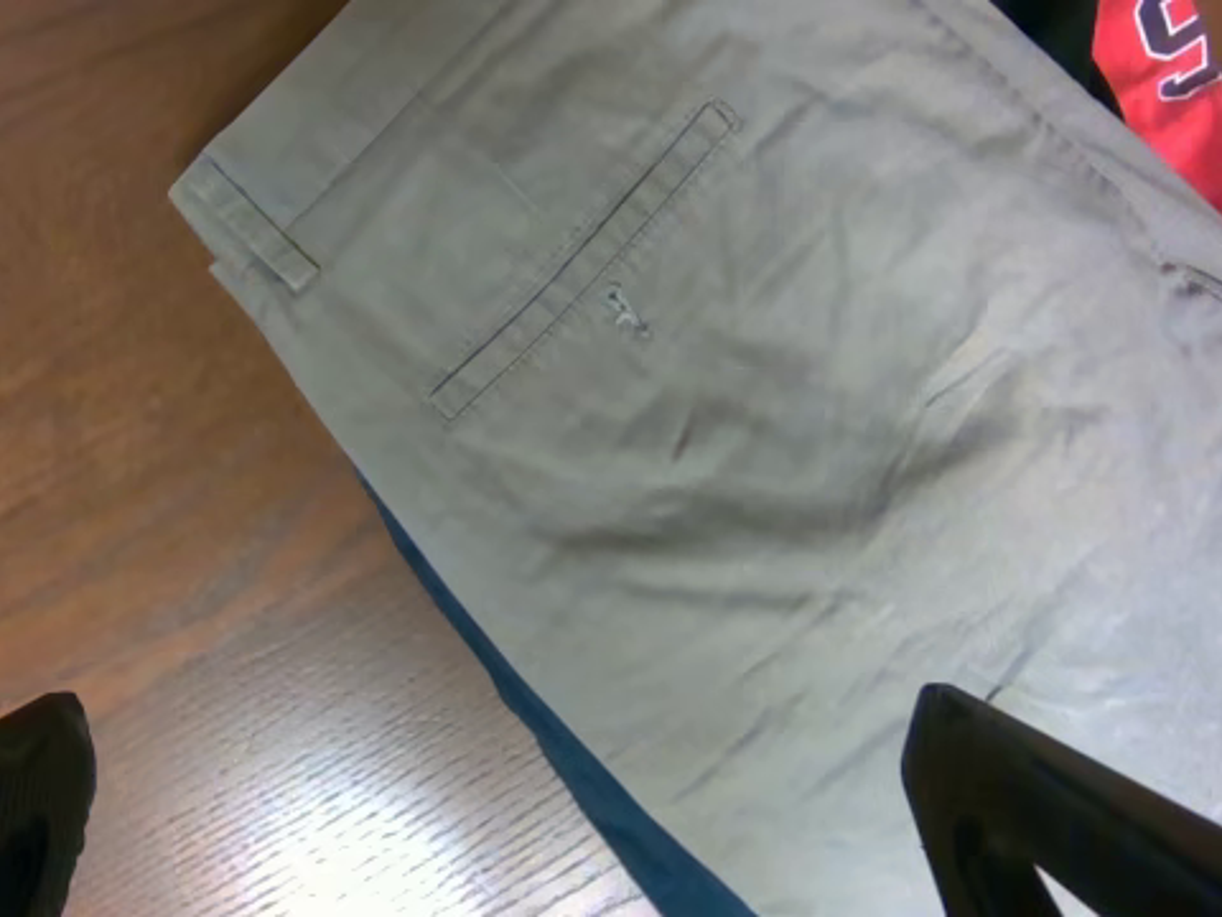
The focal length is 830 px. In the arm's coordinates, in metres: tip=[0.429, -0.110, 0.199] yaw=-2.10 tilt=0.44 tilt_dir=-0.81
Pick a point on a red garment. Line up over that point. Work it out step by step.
Red garment: pixel (1151, 52)
Going straight down, the gripper lands at: (421, 555)
Gap right in the picture: about 0.281 m
Gap up in the picture: about 0.193 m
Picture right, in the arm's axes = (cos(yaw), sin(yaw)) = (cos(-2.10), sin(-2.10)) = (-0.505, -0.863)
Picture up, in the arm's axes = (-sin(yaw), cos(yaw)) = (0.863, -0.505)
Move = gap right * picture right + gap up * picture up = 0.281 * (-0.505, -0.863) + 0.193 * (0.863, -0.505) = (0.025, -0.340) m
Target = tip + move = (0.429, -0.110) + (0.025, -0.340) = (0.454, -0.450) m
Distance to move = sqrt(0.025^2 + (-0.340)^2) = 0.341 m
Lined up to begin with (within 0.02 m)? 0.341 >= 0.02, so no
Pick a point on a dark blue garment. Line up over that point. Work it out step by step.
Dark blue garment: pixel (670, 877)
Going straight down, the gripper lands at: (421, 555)
Gap right in the picture: about 0.096 m
Gap up in the picture: about -0.125 m
Picture right, in the arm's axes = (cos(yaw), sin(yaw)) = (cos(-2.10), sin(-2.10)) = (-0.505, -0.863)
Picture up, in the arm's axes = (-sin(yaw), cos(yaw)) = (0.863, -0.505)
Move = gap right * picture right + gap up * picture up = 0.096 * (-0.505, -0.863) + (-0.125) * (0.863, -0.505) = (-0.156, -0.020) m
Target = tip + move = (0.429, -0.110) + (-0.156, -0.020) = (0.273, -0.130) m
Distance to move = sqrt((-0.156)^2 + (-0.020)^2) = 0.157 m
Lined up to begin with (within 0.02 m)? 0.157 >= 0.02, so no
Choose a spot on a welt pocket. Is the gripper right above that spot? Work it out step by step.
Welt pocket: pixel (711, 126)
Going straight down, the gripper lands at: (421, 555)
Gap right in the picture: about 0.093 m
Gap up in the picture: about 0.142 m
Picture right, in the arm's axes = (cos(yaw), sin(yaw)) = (cos(-2.10), sin(-2.10)) = (-0.505, -0.863)
Picture up, in the arm's axes = (-sin(yaw), cos(yaw)) = (0.863, -0.505)
Move = gap right * picture right + gap up * picture up = 0.093 * (-0.505, -0.863) + 0.142 * (0.863, -0.505) = (0.076, -0.152) m
Target = tip + move = (0.429, -0.110) + (0.076, -0.152) = (0.505, -0.262) m
Distance to move = sqrt(0.076^2 + (-0.152)^2) = 0.170 m
Lined up (within 0.02 m)? 0.170 >= 0.02, so no
